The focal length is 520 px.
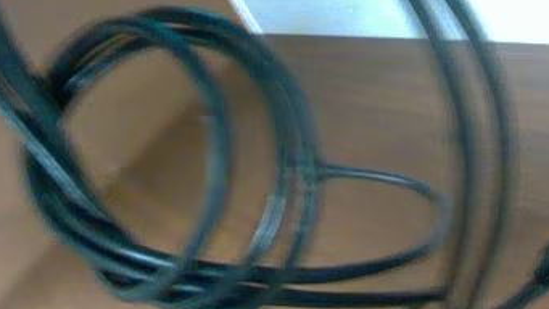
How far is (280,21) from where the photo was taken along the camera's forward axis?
106.9cm

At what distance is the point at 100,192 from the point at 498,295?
768mm

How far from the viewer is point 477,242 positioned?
50.5cm

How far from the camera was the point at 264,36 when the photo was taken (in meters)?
1.132

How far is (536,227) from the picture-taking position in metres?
0.481

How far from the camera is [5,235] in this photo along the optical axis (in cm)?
92.4

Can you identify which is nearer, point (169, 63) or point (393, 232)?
point (393, 232)

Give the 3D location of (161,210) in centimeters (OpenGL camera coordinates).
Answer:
(-18.1, -9.1, -86.3)

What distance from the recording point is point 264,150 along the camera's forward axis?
2.699 ft

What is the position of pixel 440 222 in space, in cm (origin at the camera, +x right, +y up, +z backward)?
(17.9, -7.4, -54.8)

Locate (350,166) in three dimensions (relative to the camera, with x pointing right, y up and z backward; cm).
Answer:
(10.1, -1.7, -69.2)

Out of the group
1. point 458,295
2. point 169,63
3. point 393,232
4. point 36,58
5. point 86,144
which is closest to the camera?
point 458,295

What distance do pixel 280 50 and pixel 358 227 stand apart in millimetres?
532

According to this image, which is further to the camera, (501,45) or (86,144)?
(86,144)

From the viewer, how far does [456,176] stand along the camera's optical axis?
22.89 inches

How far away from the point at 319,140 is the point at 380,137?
102 mm

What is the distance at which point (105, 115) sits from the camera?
3.248 feet

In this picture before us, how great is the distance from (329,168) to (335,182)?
0.084 feet

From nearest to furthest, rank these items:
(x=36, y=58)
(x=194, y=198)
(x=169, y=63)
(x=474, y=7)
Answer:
(x=474, y=7) → (x=194, y=198) → (x=36, y=58) → (x=169, y=63)

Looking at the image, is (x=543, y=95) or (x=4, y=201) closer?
(x=543, y=95)

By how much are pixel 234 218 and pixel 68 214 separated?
57.5 centimetres

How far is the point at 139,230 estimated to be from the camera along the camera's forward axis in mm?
851

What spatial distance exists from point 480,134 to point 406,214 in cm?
13.5
